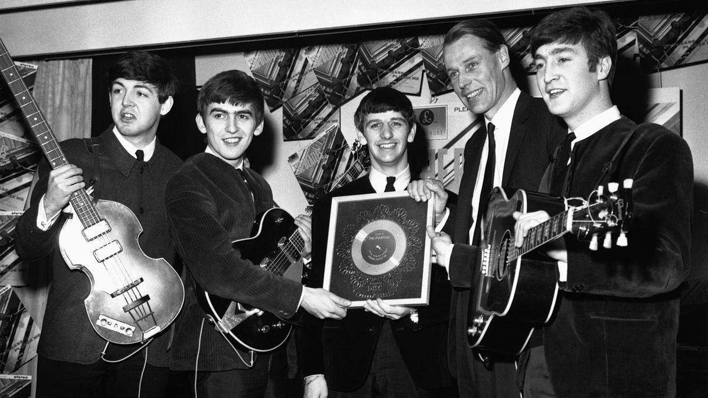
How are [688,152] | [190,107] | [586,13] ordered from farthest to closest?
[190,107]
[586,13]
[688,152]

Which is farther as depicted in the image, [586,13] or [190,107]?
[190,107]

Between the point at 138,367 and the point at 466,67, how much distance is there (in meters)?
2.17

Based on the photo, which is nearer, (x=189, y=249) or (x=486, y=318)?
(x=486, y=318)

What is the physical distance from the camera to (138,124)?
345cm

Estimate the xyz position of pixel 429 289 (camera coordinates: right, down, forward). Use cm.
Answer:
(34, 41, 298)

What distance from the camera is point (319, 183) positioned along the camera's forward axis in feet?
15.8

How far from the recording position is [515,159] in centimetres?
291

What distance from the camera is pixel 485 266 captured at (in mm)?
2684

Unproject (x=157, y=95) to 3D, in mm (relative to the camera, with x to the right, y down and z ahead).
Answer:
(-1054, -553, 3539)

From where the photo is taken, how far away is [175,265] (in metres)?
3.60

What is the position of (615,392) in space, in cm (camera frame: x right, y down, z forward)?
(84, 62, 212)

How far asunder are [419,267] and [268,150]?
224cm

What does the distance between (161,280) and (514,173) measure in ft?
5.77

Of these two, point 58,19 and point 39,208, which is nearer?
point 39,208

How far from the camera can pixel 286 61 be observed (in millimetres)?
4910

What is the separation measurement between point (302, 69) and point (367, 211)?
6.43ft

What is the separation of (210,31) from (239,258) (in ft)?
7.45

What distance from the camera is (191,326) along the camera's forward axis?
313cm

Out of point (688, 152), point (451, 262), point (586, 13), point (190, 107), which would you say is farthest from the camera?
point (190, 107)

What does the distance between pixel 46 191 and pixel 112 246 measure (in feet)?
1.55

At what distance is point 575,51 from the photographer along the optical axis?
8.09 ft

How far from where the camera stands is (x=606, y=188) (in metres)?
2.16
